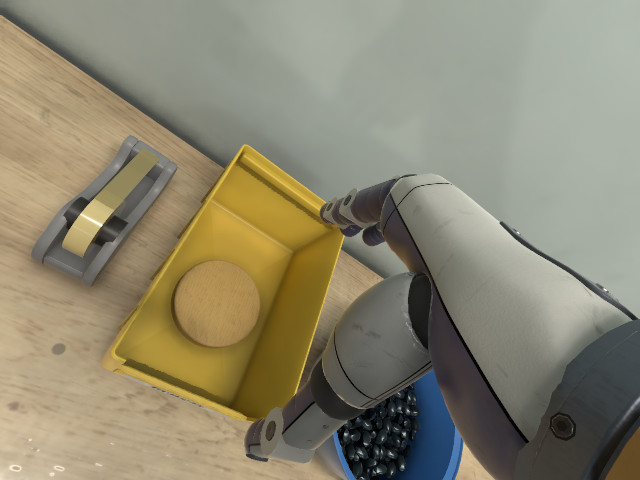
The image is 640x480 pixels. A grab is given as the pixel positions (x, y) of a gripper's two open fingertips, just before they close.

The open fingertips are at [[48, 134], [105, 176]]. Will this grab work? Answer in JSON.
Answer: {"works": false, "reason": "misses"}

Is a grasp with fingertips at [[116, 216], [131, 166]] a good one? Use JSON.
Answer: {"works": false, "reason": "too_narrow"}

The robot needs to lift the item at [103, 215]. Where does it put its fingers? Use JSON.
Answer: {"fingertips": [[74, 180], [149, 223]]}

